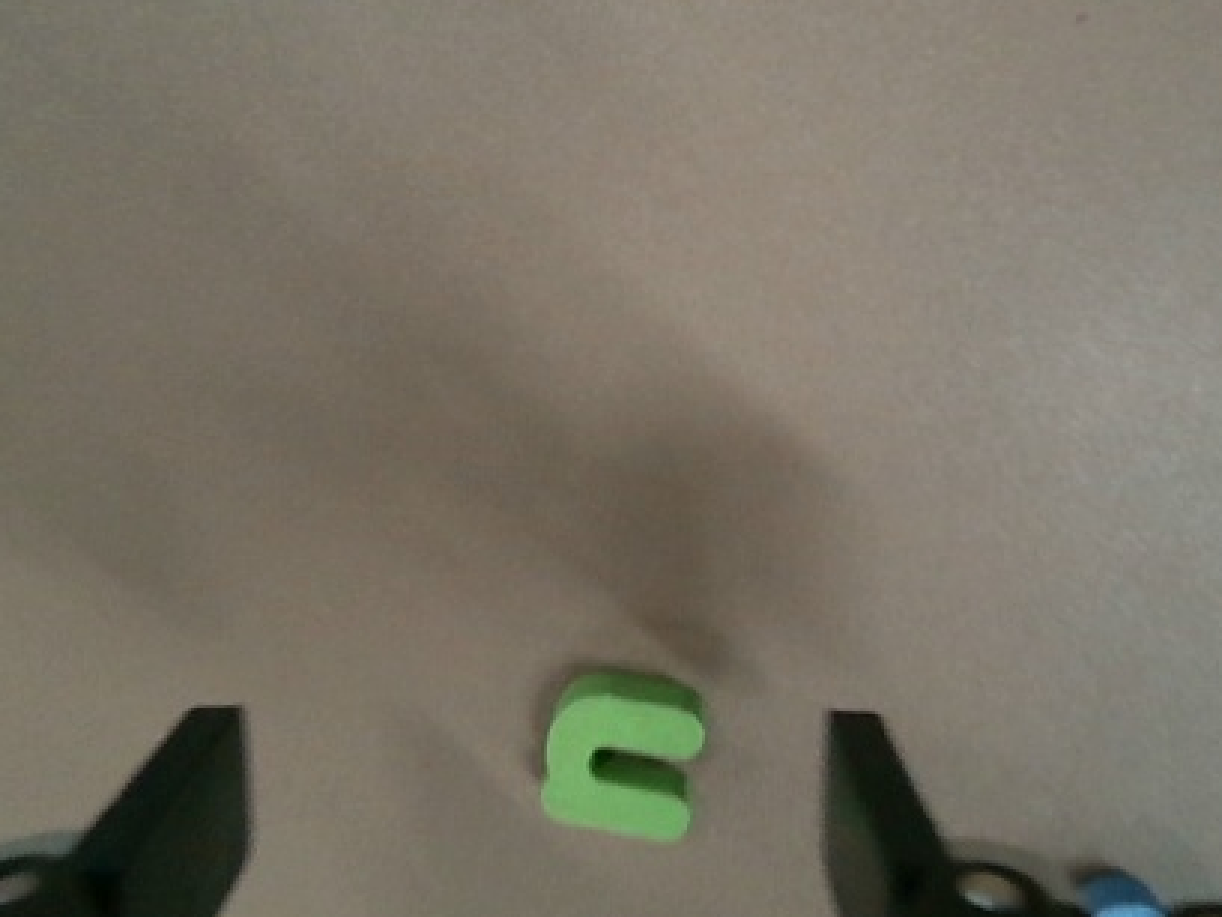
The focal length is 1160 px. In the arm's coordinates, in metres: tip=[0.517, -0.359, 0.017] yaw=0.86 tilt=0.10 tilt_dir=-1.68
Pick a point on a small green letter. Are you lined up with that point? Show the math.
Small green letter: at (625, 754)
Going straight down, the gripper lands at: (550, 735)
Offset right in the image ≈ 0.011 m
Offset up in the image ≈ -0.006 m
Image right, in the arm's axes = (cos(yaw), sin(yaw)) = (cos(0.86), sin(0.86)) = (0.652, 0.758)
Image up, in the arm's axes = (-sin(yaw), cos(yaw)) = (-0.758, 0.652)
Move = offset right × image right + offset up × image up = 0.011 × (0.652, 0.758) + (-0.006) × (-0.758, 0.652) = (0.012, 0.004) m
Goal = tip + move = (0.517, -0.359) + (0.012, 0.004) = (0.529, -0.355) m
Length of the move = √(0.012² + 0.004²) = 0.013 m
Lined up (within 0.02 m)? 0.013 < 0.02, so yes
